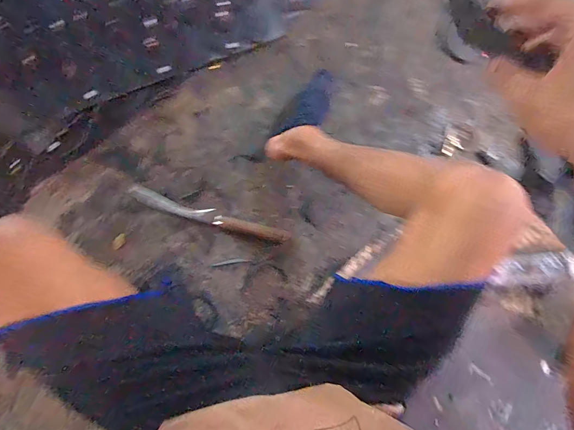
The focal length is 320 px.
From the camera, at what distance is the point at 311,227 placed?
0.747m

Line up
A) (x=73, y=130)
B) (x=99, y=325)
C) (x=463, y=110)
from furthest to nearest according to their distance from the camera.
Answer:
(x=463, y=110)
(x=73, y=130)
(x=99, y=325)

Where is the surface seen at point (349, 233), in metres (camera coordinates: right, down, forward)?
(0.139, 0.042, 0.724)

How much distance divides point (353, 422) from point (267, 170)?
53.3cm

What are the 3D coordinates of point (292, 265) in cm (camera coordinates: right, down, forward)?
(1.2, 11.6, 74.6)

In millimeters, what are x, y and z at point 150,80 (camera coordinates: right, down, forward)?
(-333, -329, 772)

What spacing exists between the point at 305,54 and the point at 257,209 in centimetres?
45.9

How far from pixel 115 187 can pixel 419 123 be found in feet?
2.522

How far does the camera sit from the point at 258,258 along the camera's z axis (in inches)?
29.55

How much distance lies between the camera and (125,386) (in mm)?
595

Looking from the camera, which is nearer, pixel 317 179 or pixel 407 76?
pixel 317 179

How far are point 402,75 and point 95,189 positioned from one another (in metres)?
0.807

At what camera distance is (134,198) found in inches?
29.66

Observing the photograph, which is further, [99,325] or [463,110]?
[463,110]

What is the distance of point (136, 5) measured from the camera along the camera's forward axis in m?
0.717

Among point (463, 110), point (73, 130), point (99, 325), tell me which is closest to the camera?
point (99, 325)

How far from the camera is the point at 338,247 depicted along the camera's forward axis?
0.731 m

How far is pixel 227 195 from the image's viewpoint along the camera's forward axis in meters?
0.773

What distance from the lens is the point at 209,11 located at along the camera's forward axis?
2.532 ft

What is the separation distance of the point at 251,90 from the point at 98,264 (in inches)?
22.79

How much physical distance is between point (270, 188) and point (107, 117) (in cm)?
41.2

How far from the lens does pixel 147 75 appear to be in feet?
2.503

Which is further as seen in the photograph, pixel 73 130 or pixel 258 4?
pixel 258 4
